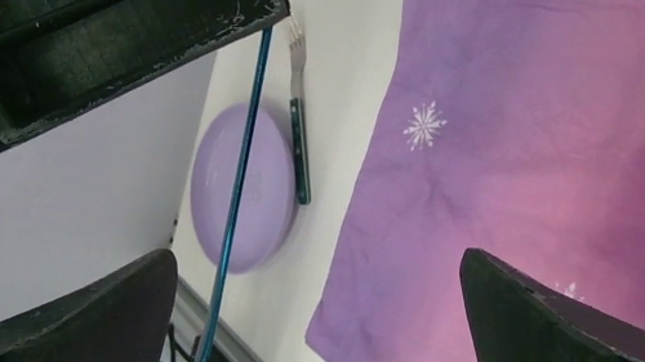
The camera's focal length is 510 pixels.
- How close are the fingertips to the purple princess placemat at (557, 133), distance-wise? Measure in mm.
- About 263 mm.
